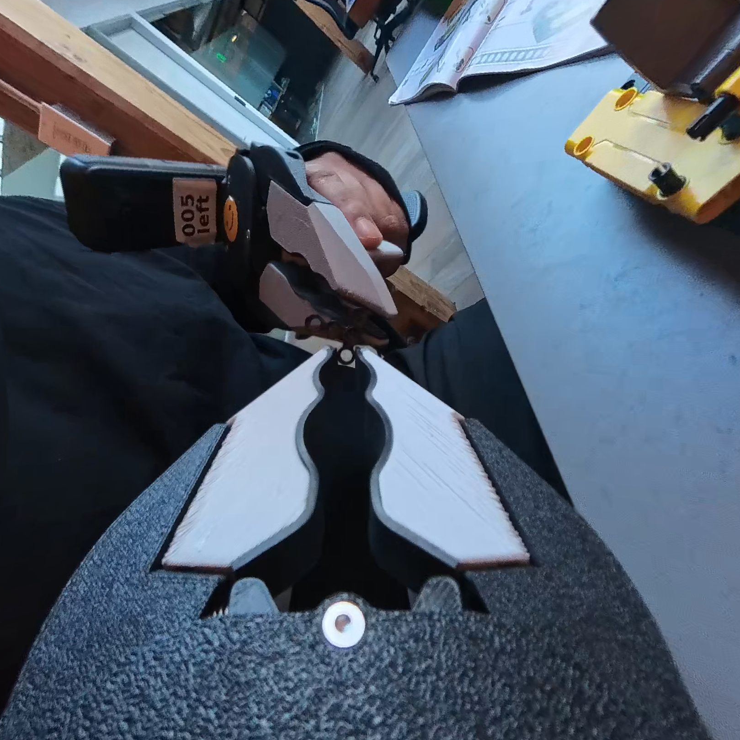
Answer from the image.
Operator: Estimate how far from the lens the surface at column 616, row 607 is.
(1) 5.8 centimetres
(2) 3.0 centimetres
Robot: (1) 5.8 centimetres
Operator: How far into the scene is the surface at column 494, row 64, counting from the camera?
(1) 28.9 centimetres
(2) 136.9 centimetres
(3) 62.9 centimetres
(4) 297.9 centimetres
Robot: (1) 28.9 centimetres
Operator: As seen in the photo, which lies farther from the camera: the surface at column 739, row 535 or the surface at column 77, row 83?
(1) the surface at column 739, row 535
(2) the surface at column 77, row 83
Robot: (2) the surface at column 77, row 83
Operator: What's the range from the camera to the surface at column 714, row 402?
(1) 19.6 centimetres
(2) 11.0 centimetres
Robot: (2) 11.0 centimetres
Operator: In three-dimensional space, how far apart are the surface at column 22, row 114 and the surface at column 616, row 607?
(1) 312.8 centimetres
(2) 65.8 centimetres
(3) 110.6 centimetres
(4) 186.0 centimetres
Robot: (3) 110.6 centimetres
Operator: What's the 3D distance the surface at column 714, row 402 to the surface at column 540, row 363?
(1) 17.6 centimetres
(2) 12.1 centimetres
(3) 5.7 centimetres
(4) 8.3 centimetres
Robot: (3) 5.7 centimetres
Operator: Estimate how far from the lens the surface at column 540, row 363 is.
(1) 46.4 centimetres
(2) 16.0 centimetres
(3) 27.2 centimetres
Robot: (2) 16.0 centimetres
